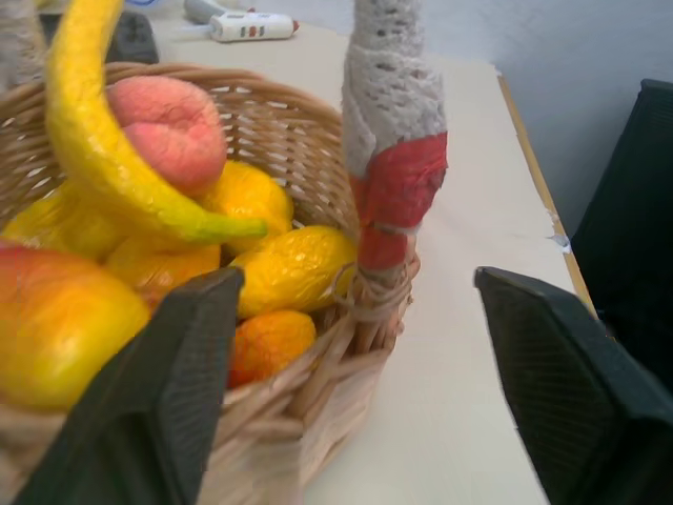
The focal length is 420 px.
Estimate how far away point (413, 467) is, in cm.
20.0
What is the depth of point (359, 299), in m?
0.120
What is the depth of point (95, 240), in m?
0.199
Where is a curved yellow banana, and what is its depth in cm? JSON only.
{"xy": [100, 147], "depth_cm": 15.3}
